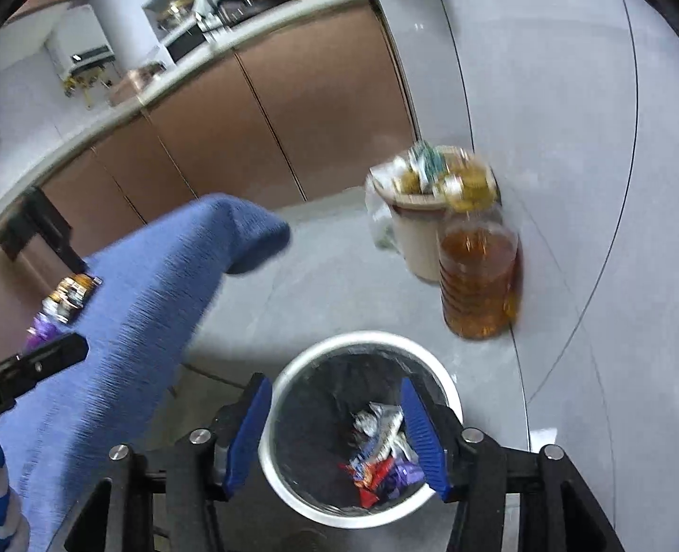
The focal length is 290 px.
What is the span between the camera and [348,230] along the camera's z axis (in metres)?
1.03

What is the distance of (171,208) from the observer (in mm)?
976

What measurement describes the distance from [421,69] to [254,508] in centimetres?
106.4

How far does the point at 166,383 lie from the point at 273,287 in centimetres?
71.3

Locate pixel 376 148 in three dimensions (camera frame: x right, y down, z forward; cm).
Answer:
(12.4, -42.7, 90.4)

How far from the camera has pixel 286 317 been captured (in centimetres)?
82.4

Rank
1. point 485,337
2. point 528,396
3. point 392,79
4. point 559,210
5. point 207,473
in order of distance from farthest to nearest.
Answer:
point 392,79 > point 485,337 > point 528,396 > point 559,210 > point 207,473

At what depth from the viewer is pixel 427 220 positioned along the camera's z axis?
57.1 cm

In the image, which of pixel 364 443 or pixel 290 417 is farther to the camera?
pixel 364 443

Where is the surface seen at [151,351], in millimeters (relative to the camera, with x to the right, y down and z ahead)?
(-179, 67, 228)

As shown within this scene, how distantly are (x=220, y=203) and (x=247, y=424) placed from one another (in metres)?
0.36

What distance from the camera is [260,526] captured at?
0.41m

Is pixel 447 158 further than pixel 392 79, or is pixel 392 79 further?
pixel 392 79

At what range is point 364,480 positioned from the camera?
0.34 metres

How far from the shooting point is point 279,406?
1.156 ft

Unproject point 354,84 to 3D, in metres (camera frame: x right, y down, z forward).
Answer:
(0.046, -0.590, 0.749)

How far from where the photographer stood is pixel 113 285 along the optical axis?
1.054 feet

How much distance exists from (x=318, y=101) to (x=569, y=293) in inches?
33.57

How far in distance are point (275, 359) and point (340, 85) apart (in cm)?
82.6

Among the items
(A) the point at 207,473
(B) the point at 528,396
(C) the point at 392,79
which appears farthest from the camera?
(C) the point at 392,79

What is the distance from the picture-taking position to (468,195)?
41.3 centimetres

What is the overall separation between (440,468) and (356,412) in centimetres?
44.5

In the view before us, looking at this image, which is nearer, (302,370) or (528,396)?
(302,370)
